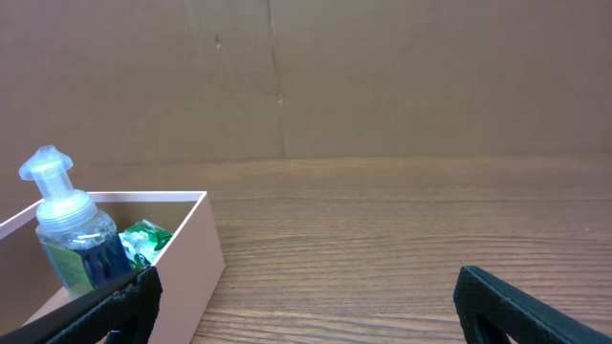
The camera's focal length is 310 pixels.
Prompt: At what distance from the camera does the point at (x=117, y=52) appear in cm?
Response: about 57.1 cm

Prompt: In the actual world, the point at (x=507, y=280) is how far from the point at (x=45, y=221) in cm?
Response: about 44.3 cm

Prompt: distance camera the point at (x=329, y=27)
Report lengths in cm.
Response: about 51.8 cm

Prompt: Who's farther from the camera here, the point at (x=507, y=280) or the point at (x=569, y=19)?
Response: the point at (x=569, y=19)

Prompt: The point at (x=360, y=128) is further than the point at (x=45, y=221) by how much in cm?
Response: about 33.0 cm

Prompt: Find the distance between the point at (x=200, y=270) and the camera. Report lengths in cm.
Response: about 30.2 cm

Prompt: Distance between the point at (x=200, y=270) and the point at (x=569, y=19) please
Report lengths in cm.
Response: about 63.6 cm

